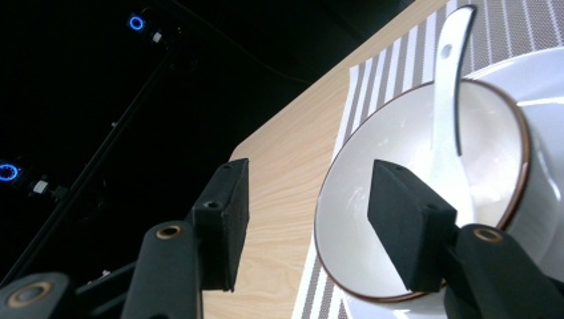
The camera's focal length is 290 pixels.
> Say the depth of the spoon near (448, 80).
Around 14 cm.
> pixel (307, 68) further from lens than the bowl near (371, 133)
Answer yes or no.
Yes.
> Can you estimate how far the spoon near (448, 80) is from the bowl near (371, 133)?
Around 6 cm.
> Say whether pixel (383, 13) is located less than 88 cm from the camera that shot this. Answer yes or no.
No.
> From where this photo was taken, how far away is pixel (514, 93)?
Around 18 cm.
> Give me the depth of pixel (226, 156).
Around 149 cm.
